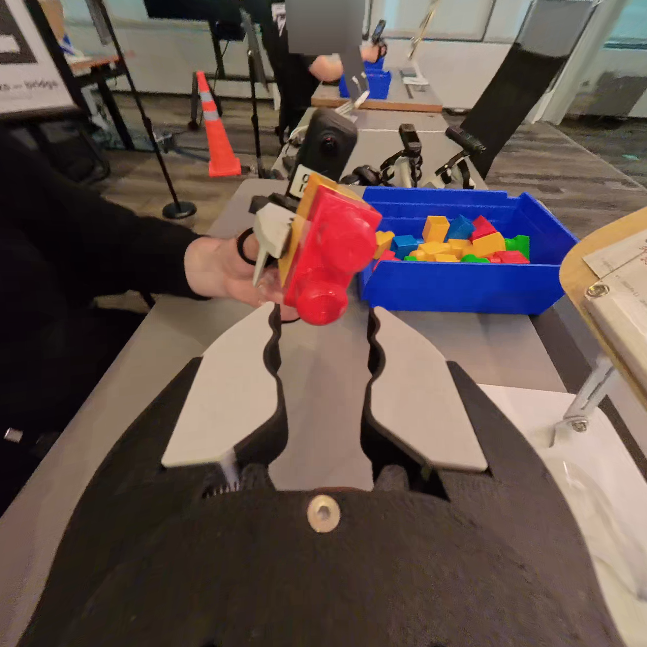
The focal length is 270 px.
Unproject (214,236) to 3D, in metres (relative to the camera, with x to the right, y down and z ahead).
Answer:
(-0.218, -0.174, 0.541)

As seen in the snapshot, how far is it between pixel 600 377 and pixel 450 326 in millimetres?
187

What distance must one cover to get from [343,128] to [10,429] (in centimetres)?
40.3

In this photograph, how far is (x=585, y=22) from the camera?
1163 mm

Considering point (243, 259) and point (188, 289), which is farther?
point (188, 289)

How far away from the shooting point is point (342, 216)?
0.119 metres

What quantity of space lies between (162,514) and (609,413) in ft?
1.499

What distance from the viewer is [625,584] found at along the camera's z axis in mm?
216

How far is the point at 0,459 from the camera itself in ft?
0.792

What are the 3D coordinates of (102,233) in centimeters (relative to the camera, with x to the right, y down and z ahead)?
(-28.4, -11.5, 34.9)

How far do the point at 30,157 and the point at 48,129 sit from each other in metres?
1.597

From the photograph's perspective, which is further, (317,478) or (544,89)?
(544,89)

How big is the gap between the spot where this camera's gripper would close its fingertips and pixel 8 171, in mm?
379

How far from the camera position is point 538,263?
435mm

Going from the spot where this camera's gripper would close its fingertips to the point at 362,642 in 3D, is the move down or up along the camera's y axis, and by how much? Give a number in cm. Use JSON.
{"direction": "down", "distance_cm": 5.1}

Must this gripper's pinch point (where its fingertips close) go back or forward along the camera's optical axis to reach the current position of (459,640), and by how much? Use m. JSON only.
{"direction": "back", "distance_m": 0.108}

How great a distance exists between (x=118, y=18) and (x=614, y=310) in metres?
6.086

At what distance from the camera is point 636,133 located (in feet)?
11.982

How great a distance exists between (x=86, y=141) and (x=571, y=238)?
206.8 centimetres

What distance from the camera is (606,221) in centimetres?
213.0

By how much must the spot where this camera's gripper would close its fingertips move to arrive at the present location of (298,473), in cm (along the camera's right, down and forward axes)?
(-2.6, 15.7, 12.6)

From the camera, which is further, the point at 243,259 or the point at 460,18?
the point at 460,18

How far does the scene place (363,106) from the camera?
5.099ft

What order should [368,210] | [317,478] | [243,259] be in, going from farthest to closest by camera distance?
1. [317,478]
2. [243,259]
3. [368,210]

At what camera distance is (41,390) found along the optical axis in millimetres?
274

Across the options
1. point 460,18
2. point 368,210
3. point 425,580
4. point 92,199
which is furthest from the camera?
point 460,18

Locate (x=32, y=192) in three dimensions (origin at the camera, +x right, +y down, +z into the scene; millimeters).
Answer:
(-316, -142, 294)
